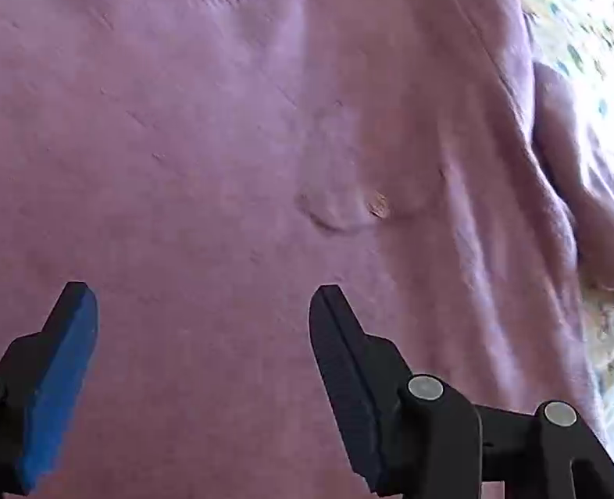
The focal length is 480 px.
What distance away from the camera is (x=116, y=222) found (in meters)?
0.130

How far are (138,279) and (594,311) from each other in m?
0.246

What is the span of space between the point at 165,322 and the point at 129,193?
0.041 meters

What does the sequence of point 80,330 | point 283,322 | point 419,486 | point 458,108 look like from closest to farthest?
point 419,486
point 80,330
point 283,322
point 458,108

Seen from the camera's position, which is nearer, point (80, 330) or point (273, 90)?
point (80, 330)

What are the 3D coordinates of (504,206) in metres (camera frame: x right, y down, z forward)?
(0.095, -0.017, 0.218)

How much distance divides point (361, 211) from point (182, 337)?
83 mm

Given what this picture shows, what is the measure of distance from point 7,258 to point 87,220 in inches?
1.02

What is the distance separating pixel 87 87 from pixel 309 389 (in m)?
0.128

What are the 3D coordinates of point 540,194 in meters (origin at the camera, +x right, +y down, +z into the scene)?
(0.121, -0.022, 0.225)

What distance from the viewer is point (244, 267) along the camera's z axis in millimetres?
153

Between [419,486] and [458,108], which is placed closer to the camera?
[419,486]

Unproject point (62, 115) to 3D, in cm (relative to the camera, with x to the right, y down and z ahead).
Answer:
(-6.9, -3.7, 12.1)

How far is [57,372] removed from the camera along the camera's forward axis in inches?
3.23

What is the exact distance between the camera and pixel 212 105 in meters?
0.153

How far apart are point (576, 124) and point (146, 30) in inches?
9.22

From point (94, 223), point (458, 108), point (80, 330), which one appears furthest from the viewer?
point (458, 108)

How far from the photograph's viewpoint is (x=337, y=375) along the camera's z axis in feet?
0.327

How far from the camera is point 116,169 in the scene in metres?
0.129

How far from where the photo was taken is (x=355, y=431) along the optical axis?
0.287ft

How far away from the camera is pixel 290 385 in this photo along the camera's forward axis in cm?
16.8

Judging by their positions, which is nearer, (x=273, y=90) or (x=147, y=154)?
(x=147, y=154)

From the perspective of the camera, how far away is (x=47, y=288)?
122 millimetres
